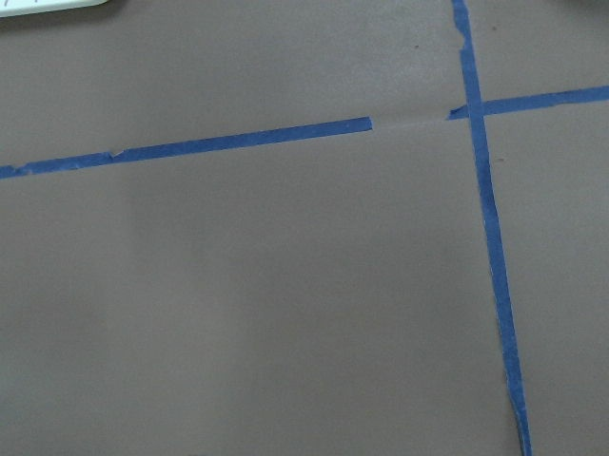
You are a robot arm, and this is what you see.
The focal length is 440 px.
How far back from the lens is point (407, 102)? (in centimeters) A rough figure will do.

Its depth is about 31 cm.

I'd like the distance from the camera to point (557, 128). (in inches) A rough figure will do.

12 in or so.

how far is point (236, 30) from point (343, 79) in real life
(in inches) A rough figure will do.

approx 4 in

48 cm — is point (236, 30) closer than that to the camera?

yes

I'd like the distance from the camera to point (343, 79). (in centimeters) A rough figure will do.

It's 32 cm away.

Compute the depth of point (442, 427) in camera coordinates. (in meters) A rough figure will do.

Looks like 0.29 m.

